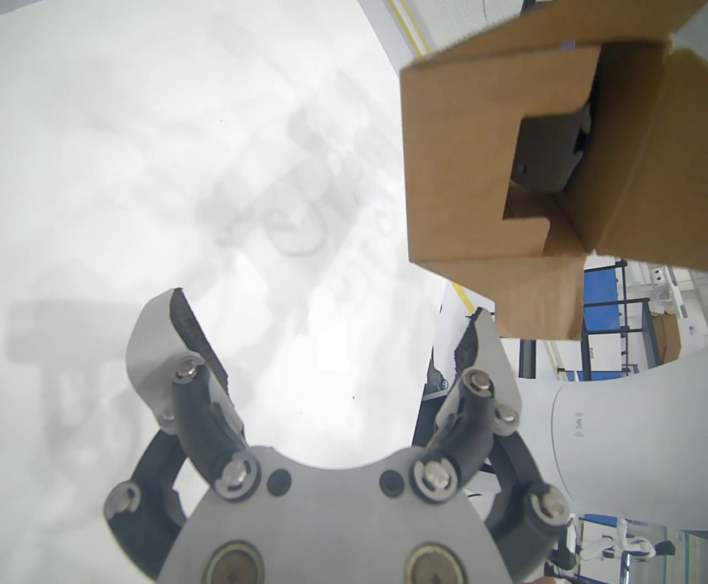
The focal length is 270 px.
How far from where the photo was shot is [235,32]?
25.7 cm

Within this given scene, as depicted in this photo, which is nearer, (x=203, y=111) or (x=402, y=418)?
(x=203, y=111)

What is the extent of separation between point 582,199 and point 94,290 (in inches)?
10.76

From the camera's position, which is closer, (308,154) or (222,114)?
(222,114)

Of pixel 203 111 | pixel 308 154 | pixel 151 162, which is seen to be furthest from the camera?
pixel 308 154

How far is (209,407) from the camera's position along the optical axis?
7.0 cm

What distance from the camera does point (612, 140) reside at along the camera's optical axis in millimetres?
93

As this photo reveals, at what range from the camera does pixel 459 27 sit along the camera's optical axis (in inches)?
80.26

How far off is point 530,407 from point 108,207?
627 mm

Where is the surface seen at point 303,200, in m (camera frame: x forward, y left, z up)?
(0.303, 0.040, 0.110)

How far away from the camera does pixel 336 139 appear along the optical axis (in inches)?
14.13

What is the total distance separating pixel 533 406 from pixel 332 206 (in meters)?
0.484

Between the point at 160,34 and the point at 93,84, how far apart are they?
84mm

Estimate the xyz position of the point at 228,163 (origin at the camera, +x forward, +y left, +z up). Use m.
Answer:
(0.238, 0.101, 0.122)

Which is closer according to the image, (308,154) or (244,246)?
(244,246)

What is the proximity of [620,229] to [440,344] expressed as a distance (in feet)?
5.972

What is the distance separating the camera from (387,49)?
186.0 cm

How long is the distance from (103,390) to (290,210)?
22.0 centimetres

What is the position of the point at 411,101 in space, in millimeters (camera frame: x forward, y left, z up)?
(88, -25, 66)

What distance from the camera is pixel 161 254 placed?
19.1 cm

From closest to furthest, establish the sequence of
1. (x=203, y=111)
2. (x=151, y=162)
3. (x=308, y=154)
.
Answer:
1. (x=151, y=162)
2. (x=203, y=111)
3. (x=308, y=154)

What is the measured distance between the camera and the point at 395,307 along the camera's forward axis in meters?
0.420

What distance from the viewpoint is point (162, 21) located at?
203 millimetres
